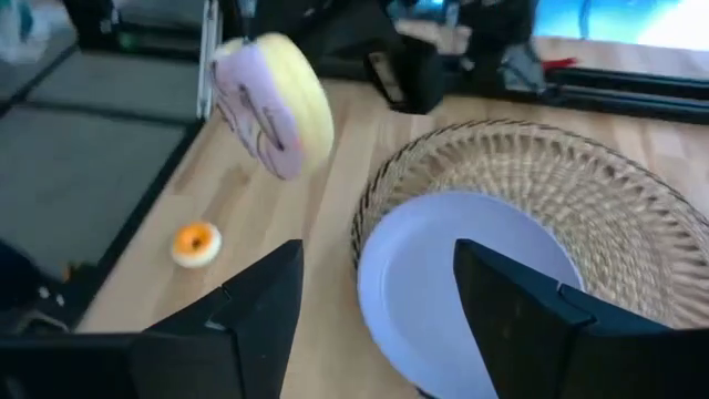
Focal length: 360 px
1. Pulling the donut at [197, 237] toward the side edge of the photo it's farthest from: right or left?
right
2. To tow the donut further from the centre of the photo, which side of it should the rope be tied to, right or left?
left
